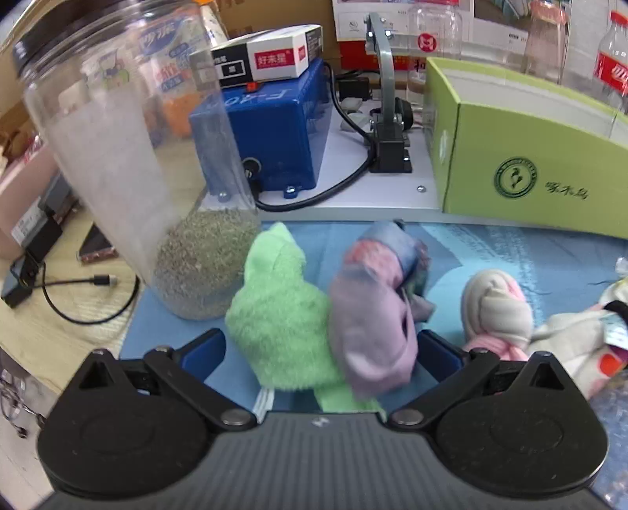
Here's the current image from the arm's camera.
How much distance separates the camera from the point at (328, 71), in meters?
0.319 meters
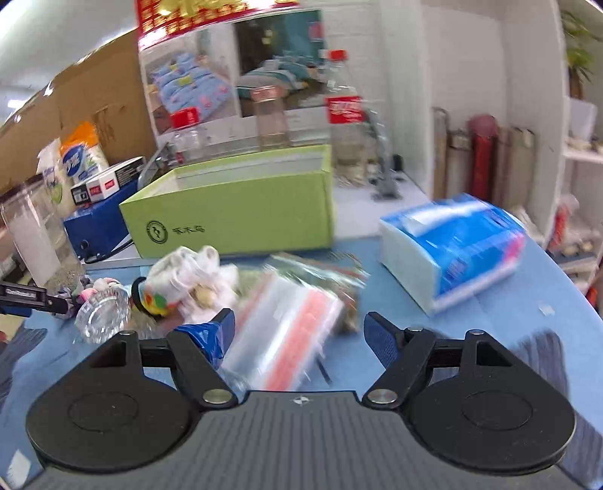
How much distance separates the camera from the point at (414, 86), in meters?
0.370 meters
